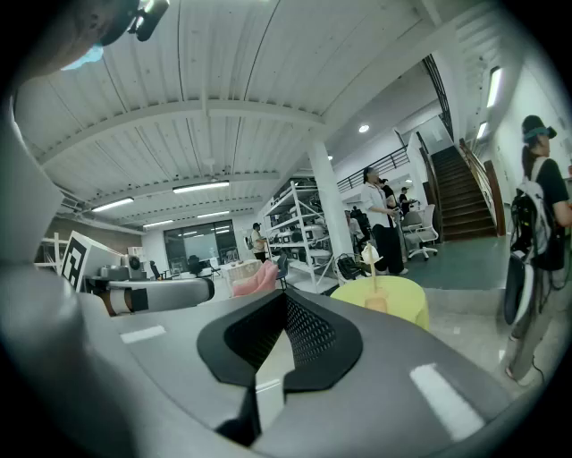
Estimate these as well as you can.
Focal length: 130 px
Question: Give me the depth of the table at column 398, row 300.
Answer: 1.8 ft

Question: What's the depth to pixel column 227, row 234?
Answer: 16.8 ft

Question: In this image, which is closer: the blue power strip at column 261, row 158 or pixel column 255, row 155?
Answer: Blue power strip not found

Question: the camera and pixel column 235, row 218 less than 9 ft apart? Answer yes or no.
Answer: No

